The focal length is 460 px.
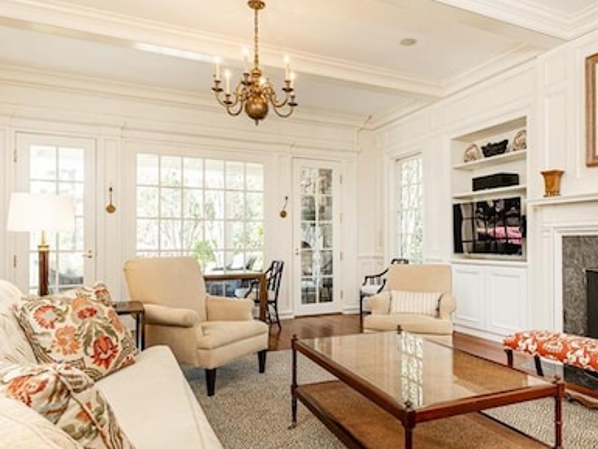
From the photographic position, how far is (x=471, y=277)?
4.90 meters

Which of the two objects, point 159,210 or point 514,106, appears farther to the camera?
point 159,210

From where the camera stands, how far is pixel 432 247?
5.42m

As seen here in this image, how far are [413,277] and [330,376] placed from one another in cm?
131

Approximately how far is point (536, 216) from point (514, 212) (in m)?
0.47

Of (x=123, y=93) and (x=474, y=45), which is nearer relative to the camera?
(x=474, y=45)

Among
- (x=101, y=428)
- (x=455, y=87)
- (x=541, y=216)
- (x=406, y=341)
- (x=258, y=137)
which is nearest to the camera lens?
(x=101, y=428)

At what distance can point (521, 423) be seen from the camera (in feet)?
8.28

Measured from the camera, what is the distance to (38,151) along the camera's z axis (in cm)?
540

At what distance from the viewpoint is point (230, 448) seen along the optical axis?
2.40m

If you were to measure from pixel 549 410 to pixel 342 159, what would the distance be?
4643mm

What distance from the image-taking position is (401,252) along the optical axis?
6302 mm

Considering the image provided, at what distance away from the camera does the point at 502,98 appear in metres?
4.42

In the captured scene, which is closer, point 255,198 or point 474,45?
point 474,45

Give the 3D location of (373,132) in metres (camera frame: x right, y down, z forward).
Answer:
(1.14, -1.37, 6.84)

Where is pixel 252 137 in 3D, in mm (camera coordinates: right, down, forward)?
(-588, -1153, 6234)

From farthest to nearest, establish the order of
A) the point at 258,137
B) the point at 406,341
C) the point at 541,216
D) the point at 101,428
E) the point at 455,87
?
the point at 258,137 → the point at 455,87 → the point at 541,216 → the point at 406,341 → the point at 101,428

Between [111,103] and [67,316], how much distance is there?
396cm

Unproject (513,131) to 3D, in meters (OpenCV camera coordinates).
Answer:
(2.34, -1.02, 4.80)

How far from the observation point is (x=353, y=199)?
675 centimetres

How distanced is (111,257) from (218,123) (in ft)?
6.86

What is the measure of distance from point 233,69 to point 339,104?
1.72m

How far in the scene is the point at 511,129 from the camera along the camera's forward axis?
15.7 feet
